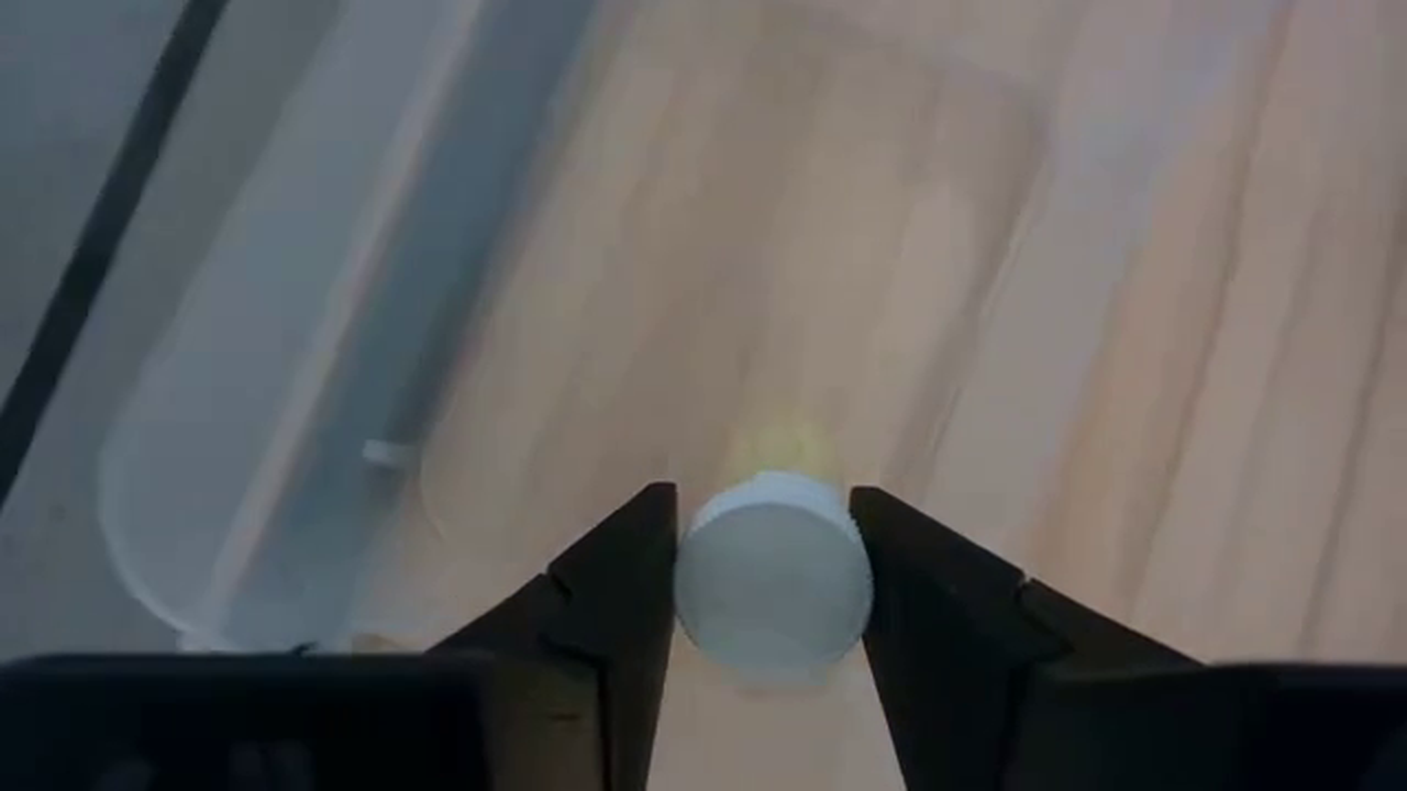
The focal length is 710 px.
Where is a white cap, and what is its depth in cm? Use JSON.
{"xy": [774, 589], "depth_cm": 8.7}
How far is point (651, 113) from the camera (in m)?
0.184
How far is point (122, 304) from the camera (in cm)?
18.7
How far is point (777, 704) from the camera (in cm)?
16.4
